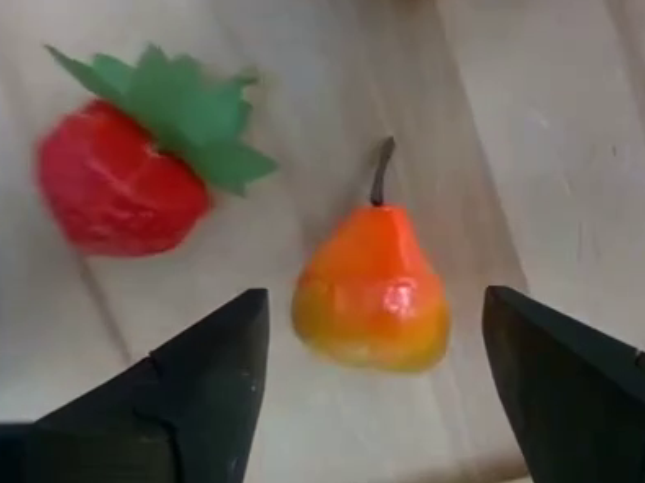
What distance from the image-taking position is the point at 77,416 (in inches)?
2.43

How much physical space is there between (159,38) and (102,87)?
0.070 ft

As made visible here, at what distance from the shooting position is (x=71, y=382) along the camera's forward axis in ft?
0.428

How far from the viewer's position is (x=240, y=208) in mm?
118

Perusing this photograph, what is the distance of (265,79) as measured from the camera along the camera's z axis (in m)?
0.112

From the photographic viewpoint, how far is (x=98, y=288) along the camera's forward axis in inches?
4.90

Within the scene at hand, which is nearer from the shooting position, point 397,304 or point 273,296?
point 397,304

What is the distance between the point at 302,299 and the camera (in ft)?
0.323

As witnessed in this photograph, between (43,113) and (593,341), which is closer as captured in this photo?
(593,341)

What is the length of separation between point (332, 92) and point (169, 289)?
2.27 inches

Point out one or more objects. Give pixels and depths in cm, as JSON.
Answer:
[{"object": "little orange pear", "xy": [373, 297], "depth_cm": 9.2}, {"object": "strawberry", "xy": [129, 181], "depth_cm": 9.3}]

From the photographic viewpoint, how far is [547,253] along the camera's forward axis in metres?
0.116

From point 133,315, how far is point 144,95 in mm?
53

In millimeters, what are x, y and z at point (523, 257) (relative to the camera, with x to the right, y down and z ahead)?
(45, 3, 117)

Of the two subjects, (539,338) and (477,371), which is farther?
(477,371)

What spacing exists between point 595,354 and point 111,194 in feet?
0.262

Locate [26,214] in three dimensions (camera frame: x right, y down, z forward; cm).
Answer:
(-6.7, -0.6, 12.2)

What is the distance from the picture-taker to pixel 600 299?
4.65 inches
